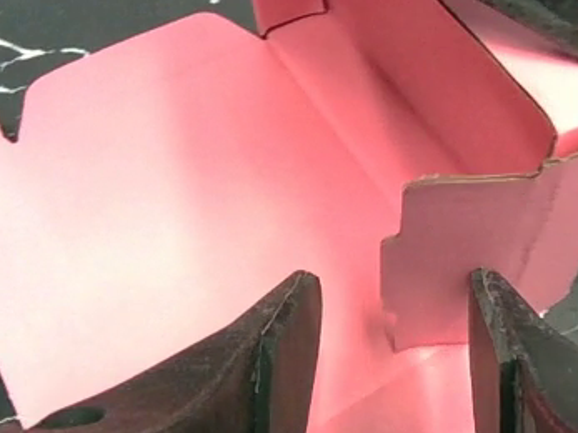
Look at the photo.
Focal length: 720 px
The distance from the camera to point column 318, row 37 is 22.3 cm.
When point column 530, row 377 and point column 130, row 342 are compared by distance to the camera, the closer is point column 530, row 377.
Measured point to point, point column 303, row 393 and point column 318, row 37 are 12.7 cm apart.
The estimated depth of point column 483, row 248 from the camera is 13.6 cm.
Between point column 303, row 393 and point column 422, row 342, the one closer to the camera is point column 303, row 393.
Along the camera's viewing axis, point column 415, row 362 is 17.6 cm out.
